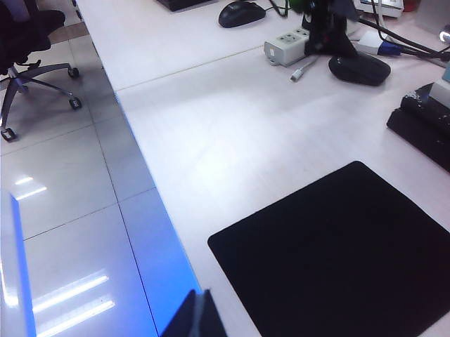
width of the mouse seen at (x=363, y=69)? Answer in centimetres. About 5.0 cm
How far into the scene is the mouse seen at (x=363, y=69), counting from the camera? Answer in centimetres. About 51.2 cm
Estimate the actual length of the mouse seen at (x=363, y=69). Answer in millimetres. About 95 mm
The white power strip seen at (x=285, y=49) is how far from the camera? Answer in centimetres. About 55.7 cm
